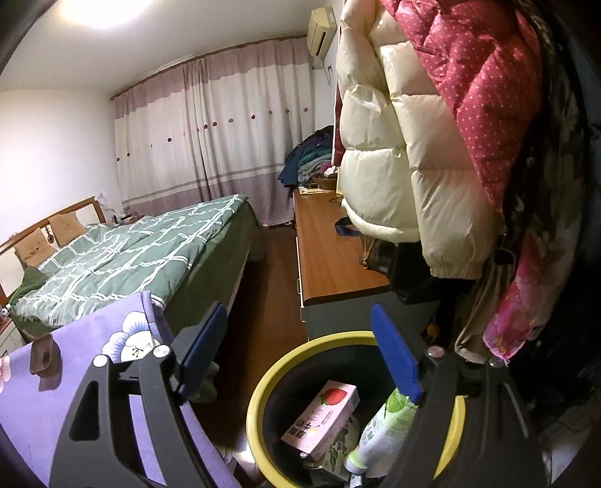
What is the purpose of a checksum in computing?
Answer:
A checksum is used to detect errors in data that has been stored or transmitted.
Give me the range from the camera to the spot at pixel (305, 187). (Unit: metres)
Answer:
1.95 meters
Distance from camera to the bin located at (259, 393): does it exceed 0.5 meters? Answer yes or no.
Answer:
no
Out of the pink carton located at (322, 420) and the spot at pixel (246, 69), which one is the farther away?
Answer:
the spot at pixel (246, 69)
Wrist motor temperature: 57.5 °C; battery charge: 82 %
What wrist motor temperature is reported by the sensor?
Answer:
The reported wrist motor temperature is 57.5 °C.
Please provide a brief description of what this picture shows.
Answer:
The picture shows a bedroom with a bed, long curtains, a wooden-topped cabinet and hanging coats, viewed from behind a gripper positioned over an open container with a few items inside.
